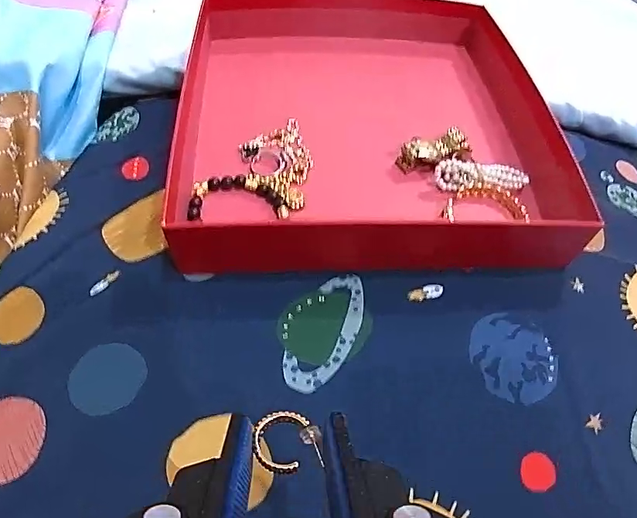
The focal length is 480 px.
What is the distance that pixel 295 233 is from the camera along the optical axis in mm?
227

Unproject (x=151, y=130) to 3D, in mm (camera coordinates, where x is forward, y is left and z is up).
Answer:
(354, 131, 105)

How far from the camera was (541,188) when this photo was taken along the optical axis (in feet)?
0.97

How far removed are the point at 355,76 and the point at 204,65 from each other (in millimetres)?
118

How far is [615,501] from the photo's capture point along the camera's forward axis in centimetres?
17.7

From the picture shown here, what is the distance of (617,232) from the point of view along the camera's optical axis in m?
0.30

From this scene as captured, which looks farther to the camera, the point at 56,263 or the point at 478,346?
the point at 56,263

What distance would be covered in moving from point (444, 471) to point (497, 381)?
56 mm

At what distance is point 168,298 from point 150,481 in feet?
0.33

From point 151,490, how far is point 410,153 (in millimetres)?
243

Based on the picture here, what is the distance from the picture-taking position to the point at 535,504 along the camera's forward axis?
7.00 inches

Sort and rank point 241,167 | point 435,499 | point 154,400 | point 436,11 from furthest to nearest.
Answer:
point 436,11 > point 241,167 > point 154,400 > point 435,499

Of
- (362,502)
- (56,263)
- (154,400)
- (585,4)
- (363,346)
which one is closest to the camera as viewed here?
(362,502)

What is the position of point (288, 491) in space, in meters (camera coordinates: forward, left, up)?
(0.180, 0.011, -0.096)

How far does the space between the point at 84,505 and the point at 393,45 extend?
40.2 cm

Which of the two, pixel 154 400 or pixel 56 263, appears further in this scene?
pixel 56 263

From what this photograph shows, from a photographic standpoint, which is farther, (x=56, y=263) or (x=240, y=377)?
(x=56, y=263)

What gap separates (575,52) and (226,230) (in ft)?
1.63

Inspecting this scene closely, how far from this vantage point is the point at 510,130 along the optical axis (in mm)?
335

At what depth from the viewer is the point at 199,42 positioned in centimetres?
31.5

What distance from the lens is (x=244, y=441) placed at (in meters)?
0.11

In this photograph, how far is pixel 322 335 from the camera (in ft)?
0.77

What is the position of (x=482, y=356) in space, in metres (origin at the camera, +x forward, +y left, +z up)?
(0.229, -0.084, -0.048)
